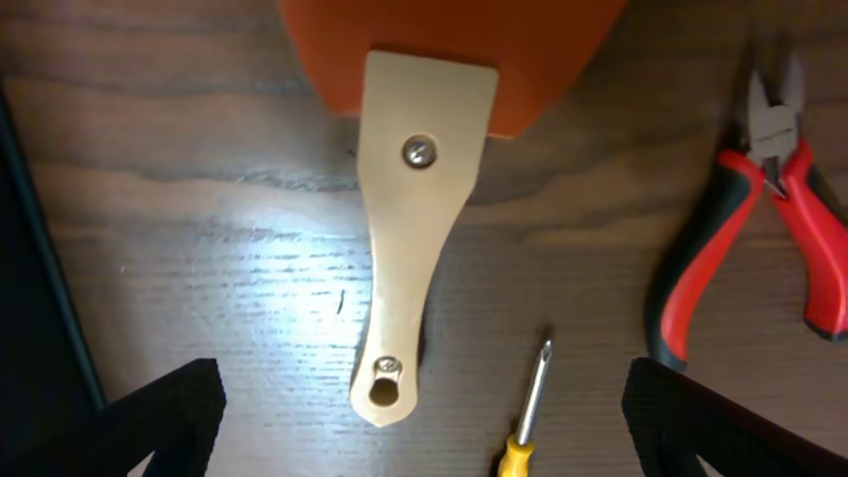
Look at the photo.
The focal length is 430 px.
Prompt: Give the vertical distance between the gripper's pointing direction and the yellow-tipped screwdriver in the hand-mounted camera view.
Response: On the wrist cam picture, the yellow-tipped screwdriver is away from where the fingers aim, vertically, by 0.078 m down.

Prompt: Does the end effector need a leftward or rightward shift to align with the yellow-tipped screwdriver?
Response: In the photo, the yellow-tipped screwdriver is found to the right of the gripper.

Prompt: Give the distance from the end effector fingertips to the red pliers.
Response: Right now, the red pliers is 0.123 m from the gripper tips.

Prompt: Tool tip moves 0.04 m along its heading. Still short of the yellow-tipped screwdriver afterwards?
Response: yes

